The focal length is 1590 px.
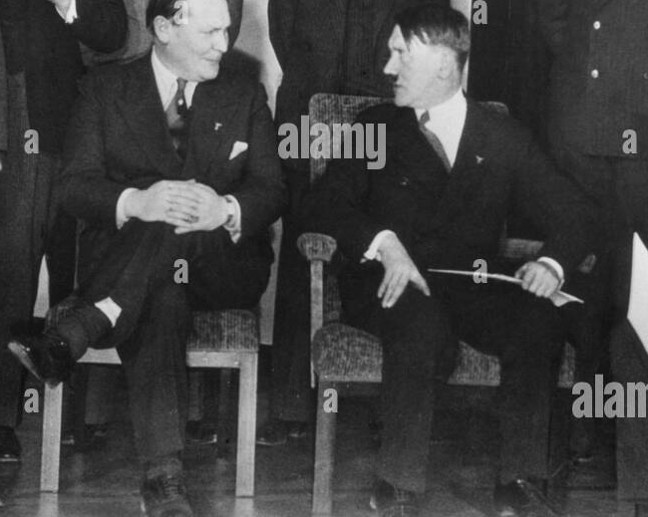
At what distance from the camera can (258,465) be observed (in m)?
3.98

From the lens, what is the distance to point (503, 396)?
368cm

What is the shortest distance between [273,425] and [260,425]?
0.04 m

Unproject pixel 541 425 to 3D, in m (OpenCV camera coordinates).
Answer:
(0.50, 0.38, 3.67)

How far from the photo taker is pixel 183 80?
3790mm

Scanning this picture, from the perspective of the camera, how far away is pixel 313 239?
12.3 ft

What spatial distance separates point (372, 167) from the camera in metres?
3.82

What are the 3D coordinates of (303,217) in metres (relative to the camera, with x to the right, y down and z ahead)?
(-0.05, -0.10, 3.81)

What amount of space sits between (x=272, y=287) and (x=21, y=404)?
2.29ft

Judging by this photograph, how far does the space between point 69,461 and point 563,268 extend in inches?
50.6

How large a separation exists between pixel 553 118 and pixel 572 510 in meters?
0.96

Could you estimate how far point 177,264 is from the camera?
12.1 feet

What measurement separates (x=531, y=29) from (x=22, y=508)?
169 cm

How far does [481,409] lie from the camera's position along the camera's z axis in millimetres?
3985

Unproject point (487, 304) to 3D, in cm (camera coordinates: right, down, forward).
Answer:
(38, 11, 370)

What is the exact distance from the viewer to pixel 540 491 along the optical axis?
12.2 ft

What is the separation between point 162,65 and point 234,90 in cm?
18

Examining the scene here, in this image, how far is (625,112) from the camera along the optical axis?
3.90 m
